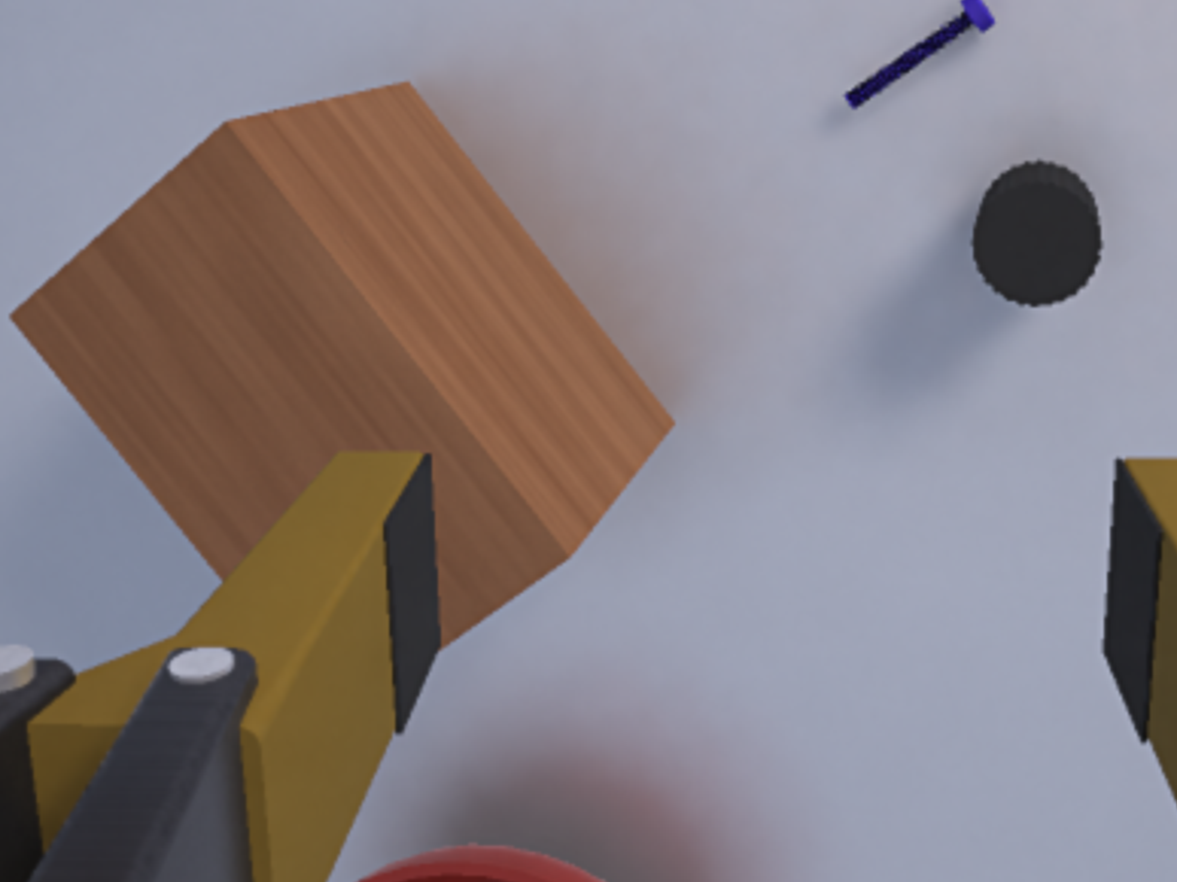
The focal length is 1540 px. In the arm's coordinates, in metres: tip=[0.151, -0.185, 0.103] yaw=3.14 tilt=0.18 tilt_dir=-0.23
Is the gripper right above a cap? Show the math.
Cap: pixel (1038, 235)
Spot straight below the gripper: (902, 269)
Error right in the picture ≈ 0.027 m
Error up in the picture ≈ 0.013 m
Picture right, in the arm's axes = (cos(yaw), sin(yaw)) = (cos(3.14), sin(3.14)) = (-1.000, 0.002)
Picture up, in the arm's axes = (-sin(yaw), cos(yaw)) = (-0.002, -1.000)
Move = error right * picture right + error up * picture up = 0.027 * (-1.000, 0.002) + 0.013 * (-0.002, -1.000) = (-0.027, -0.013) m
Goal = tip + move = (0.151, -0.185) + (-0.027, -0.013) = (0.124, -0.198) m
Distance to move = sqrt((-0.027)^2 + (-0.013)^2) = 0.030 m
Lined up (within 0.02 m)? 0.030 >= 0.02, so no
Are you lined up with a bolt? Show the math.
Bolt: pixel (923, 50)
Spot straight below the gripper: (902, 269)
Error right in the picture ≈ 0.004 m
Error up in the picture ≈ 0.044 m
Picture right, in the arm's axes = (cos(yaw), sin(yaw)) = (cos(3.14), sin(3.14)) = (-1.000, 0.002)
Picture up, in the arm's axes = (-sin(yaw), cos(yaw)) = (-0.002, -1.000)
Move = error right * picture right + error up * picture up = 0.004 * (-1.000, 0.002) + 0.044 * (-0.002, -1.000) = (-0.004, -0.044) m
Goal = tip + move = (0.151, -0.185) + (-0.004, -0.044) = (0.147, -0.229) m
Distance to move = sqrt((-0.004)^2 + (-0.044)^2) = 0.044 m
Lined up (within 0.02 m)? 0.044 >= 0.02, so no
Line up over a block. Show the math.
Block: pixel (348, 339)
Spot straight below the gripper: (902, 269)
Error right in the picture ≈ -0.084 m
Error up in the picture ≈ 0.000 m
Picture right, in the arm's axes = (cos(yaw), sin(yaw)) = (cos(3.14), sin(3.14)) = (-1.000, 0.002)
Picture up, in the arm's axes = (-sin(yaw), cos(yaw)) = (-0.002, -1.000)
Move = error right * picture right + error up * picture up = -0.084 * (-1.000, 0.002) + 0.000 * (-0.002, -1.000) = (0.084, 0.000) m
Goal = tip + move = (0.151, -0.185) + (0.084, 0.000) = (0.235, -0.185) m
Distance to move = sqrt(0.084^2 + 0.000^2) = 0.084 m
Lined up already (within 0.02 m)? 0.084 >= 0.02, so no
